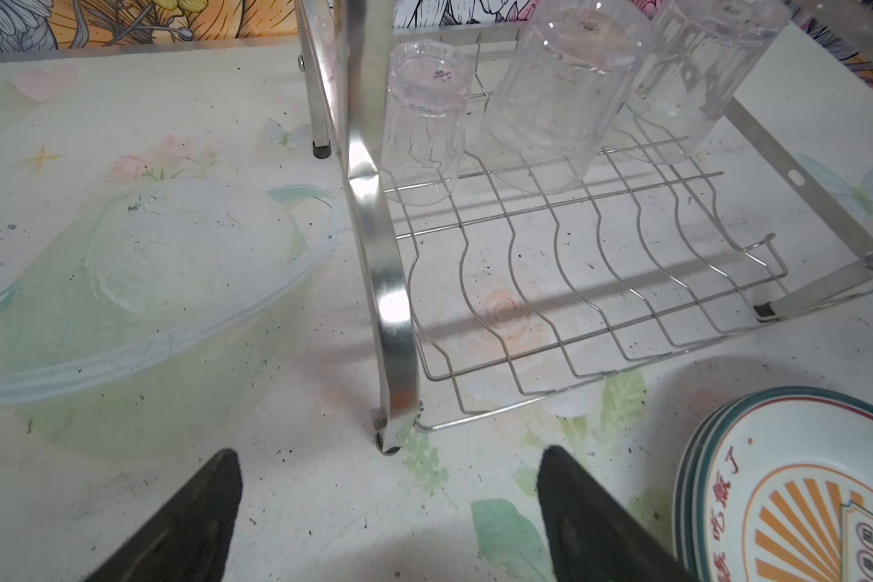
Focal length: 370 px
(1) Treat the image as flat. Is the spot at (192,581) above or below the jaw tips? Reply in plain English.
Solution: In the image, the spot at (192,581) is below the jaw tips.
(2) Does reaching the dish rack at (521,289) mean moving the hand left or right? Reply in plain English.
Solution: With the gripper as reference, the dish rack at (521,289) sits to the right.
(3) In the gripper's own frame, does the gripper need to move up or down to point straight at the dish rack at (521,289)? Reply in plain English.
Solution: In the gripper frame, the vertical direction toward the dish rack at (521,289) is down.
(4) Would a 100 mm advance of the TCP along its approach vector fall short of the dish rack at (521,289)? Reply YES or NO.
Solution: YES.
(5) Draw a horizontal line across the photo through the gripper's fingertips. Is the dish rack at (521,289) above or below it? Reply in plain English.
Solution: In the photo, the dish rack at (521,289) is above the gripper's fingertips.
